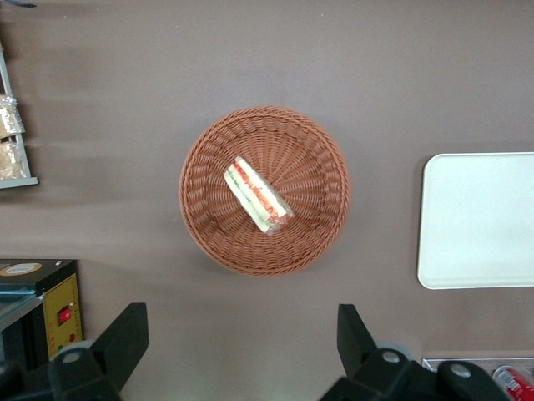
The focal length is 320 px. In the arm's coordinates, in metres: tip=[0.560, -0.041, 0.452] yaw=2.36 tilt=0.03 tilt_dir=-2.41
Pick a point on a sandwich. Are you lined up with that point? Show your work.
Sandwich: at (258, 197)
Spot straight below the gripper: (259, 208)
Error right in the image ≈ -0.003 m
Error up in the image ≈ 0.016 m
Image right, in the arm's axes = (cos(yaw), sin(yaw)) = (cos(2.36), sin(2.36)) = (-0.710, 0.704)
Image up, in the arm's axes = (-sin(yaw), cos(yaw)) = (-0.704, -0.710)
Move = error right · image right + error up · image up = -0.003 · (-0.710, 0.704) + 0.016 · (-0.704, -0.710) = (-0.009, -0.013) m
New position = tip + move = (0.560, -0.041) + (-0.009, -0.013) = (0.551, -0.054) m
Length of the move = √((-0.009)² + (-0.013)²) = 0.016 m
Lined up (within 0.02 m)? 0.016 < 0.02, so yes
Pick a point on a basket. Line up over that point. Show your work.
Basket: at (209, 220)
Spot straight below the gripper: (259, 208)
Error right in the image ≈ -0.094 m
Error up in the image ≈ -0.036 m
Image right, in the arm's axes = (cos(yaw), sin(yaw)) = (cos(2.36), sin(2.36)) = (-0.710, 0.704)
Image up, in the arm's axes = (-sin(yaw), cos(yaw)) = (-0.704, -0.710)
Move = error right · image right + error up · image up = -0.094 · (-0.710, 0.704) + (-0.036) · (-0.704, -0.710) = (0.092, -0.041) m
New position = tip + move = (0.560, -0.041) + (0.092, -0.041) = (0.652, -0.082) m
Length of the move = √(0.092² + (-0.041)²) = 0.101 m
Lined up already (within 0.02 m)? 0.101 ≥ 0.02, so no
